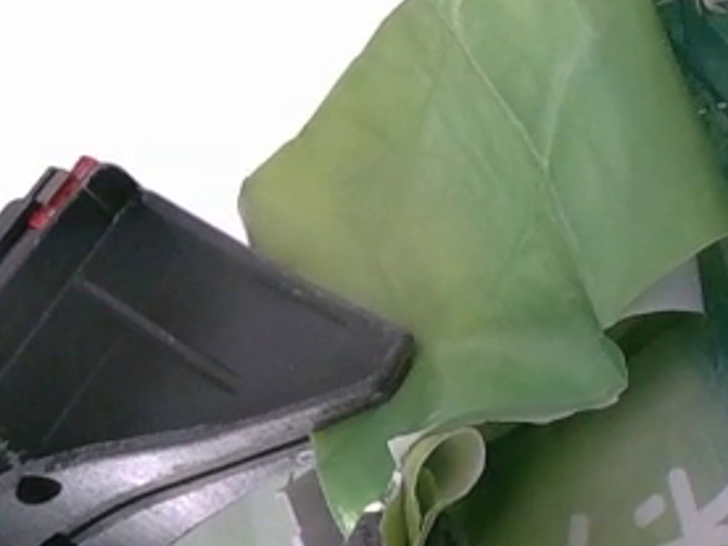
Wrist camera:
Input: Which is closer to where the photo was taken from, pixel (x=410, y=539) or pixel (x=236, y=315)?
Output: Pixel (x=410, y=539) is closer.
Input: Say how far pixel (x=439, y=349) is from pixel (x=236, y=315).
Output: 4.5 cm or so.
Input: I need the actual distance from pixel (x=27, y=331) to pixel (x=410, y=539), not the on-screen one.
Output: 12.3 cm
